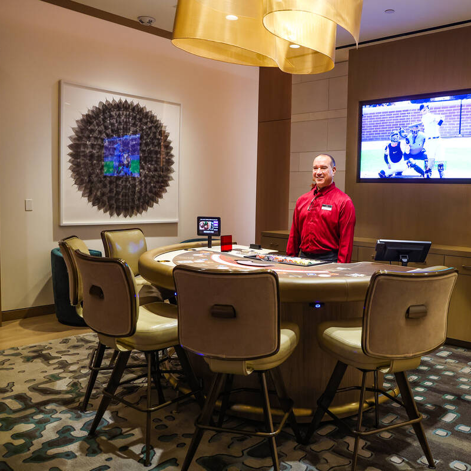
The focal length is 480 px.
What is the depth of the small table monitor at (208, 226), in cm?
368.0
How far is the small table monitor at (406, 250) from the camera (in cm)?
327.5
